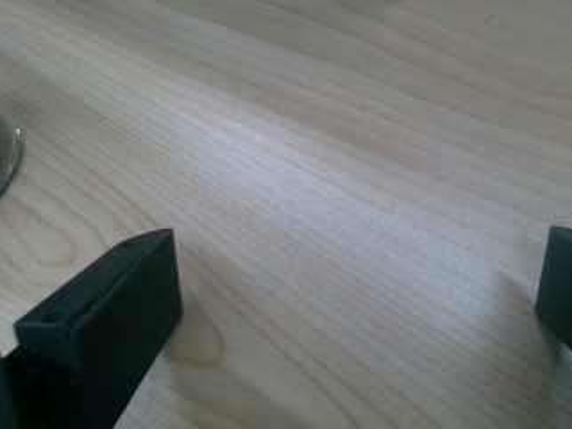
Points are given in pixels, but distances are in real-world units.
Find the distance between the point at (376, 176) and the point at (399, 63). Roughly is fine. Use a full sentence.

As the crow flies, the point at (376, 176) to the point at (399, 63) is 6 cm.

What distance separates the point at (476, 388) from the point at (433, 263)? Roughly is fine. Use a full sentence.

The point at (476, 388) and the point at (433, 263) are 3 cm apart.

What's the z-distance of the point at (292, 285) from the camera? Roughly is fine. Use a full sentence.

The image puts the point at (292, 285) at a depth of 11 cm.

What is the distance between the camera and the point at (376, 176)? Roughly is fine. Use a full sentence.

The image puts the point at (376, 176) at a depth of 12 cm.

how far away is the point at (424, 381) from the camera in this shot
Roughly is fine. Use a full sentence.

The point at (424, 381) lies at roughly 9 cm from the camera.

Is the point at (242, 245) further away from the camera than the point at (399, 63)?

no

